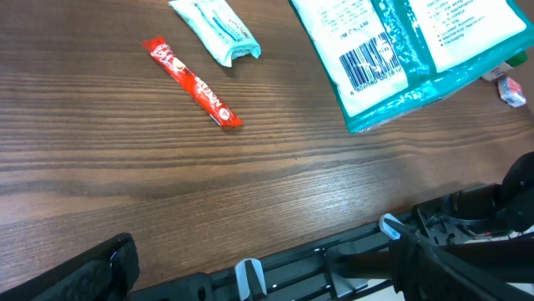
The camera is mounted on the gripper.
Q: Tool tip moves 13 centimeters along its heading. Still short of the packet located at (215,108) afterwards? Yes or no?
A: yes
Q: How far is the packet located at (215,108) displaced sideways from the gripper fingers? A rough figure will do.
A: Measured sideways from the fingers, the position of the packet located at (215,108) is 6 centimeters left.
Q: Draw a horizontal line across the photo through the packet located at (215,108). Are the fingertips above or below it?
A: In the photo, the fingertips are below the packet located at (215,108).
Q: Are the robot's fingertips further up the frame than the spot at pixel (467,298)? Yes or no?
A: Yes.
